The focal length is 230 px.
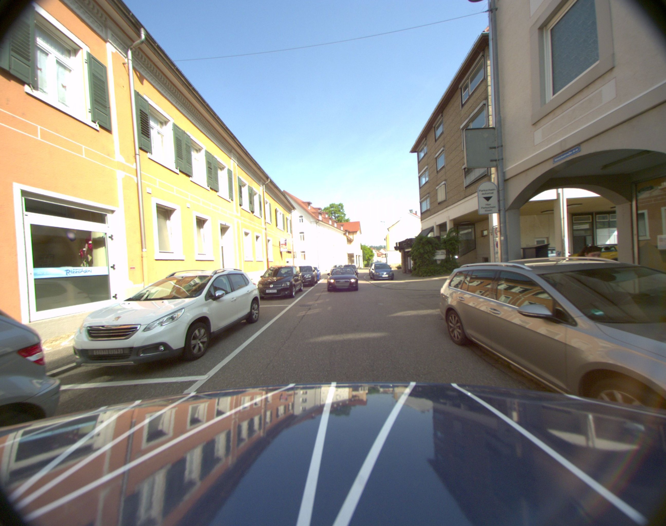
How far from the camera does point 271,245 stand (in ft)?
66.3

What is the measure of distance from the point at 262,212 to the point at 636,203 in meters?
18.0

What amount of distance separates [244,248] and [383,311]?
10.1 m

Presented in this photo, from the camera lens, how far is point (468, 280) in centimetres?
412

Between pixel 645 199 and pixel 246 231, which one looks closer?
pixel 645 199

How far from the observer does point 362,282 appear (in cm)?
2108

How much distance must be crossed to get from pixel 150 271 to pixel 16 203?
10.4 feet

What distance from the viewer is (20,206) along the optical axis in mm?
4446

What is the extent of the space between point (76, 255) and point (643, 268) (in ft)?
47.7

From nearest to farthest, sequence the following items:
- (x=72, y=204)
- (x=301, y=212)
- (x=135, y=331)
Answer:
(x=135, y=331) → (x=72, y=204) → (x=301, y=212)

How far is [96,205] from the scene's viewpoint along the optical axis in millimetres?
5759

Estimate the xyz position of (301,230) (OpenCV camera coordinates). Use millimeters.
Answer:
(-5592, -5931, 39225)

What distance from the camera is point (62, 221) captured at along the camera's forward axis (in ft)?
19.9

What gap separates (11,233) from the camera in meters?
4.25

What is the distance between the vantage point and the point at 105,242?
600 centimetres

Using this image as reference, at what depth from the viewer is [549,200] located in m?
14.4

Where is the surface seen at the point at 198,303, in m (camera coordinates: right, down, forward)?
(-2.52, 0.70, 4.33)

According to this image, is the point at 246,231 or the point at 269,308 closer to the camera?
the point at 269,308

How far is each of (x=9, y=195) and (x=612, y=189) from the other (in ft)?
42.3

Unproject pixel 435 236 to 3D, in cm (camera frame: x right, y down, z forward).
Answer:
(1026, -294, 2369)

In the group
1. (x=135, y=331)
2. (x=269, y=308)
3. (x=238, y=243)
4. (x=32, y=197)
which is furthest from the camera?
(x=238, y=243)

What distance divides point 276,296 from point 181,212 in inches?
196

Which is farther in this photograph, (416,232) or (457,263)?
(416,232)
